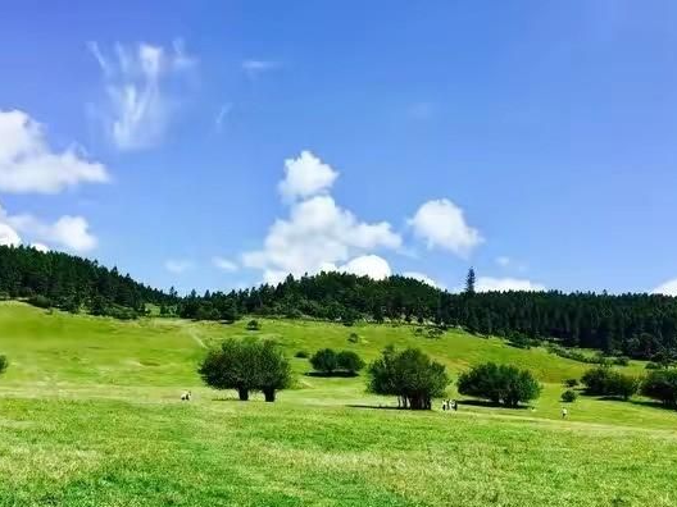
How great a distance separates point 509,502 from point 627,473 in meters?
14.2

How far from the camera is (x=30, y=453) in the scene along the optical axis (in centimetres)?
3324

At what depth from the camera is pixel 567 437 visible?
6157 cm

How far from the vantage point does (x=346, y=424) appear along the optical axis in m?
61.6

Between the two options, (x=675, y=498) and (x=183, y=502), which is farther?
(x=675, y=498)

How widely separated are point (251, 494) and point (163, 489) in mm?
2973

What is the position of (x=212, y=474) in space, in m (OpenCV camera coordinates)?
(-4.98, 8.72, 31.23)

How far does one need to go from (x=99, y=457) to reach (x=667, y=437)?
53025 millimetres

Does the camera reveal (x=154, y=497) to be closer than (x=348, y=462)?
Yes

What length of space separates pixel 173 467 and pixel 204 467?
1469 millimetres

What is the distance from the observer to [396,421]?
226 ft

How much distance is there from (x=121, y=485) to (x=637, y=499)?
64.2ft

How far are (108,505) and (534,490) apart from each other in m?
17.2

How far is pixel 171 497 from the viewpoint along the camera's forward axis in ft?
83.0

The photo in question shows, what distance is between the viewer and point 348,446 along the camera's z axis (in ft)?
151

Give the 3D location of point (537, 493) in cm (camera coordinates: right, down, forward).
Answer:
(784, 946, 3139)

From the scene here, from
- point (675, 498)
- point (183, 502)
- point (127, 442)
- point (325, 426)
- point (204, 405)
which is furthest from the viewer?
point (204, 405)

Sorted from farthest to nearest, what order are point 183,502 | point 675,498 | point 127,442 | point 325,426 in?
point 325,426 > point 127,442 > point 675,498 > point 183,502

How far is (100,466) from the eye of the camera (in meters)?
30.6

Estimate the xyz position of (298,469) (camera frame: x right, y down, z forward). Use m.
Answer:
(-1.76, 9.38, 34.44)

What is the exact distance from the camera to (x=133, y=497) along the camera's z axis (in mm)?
24857

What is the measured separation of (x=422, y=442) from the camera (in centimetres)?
5088
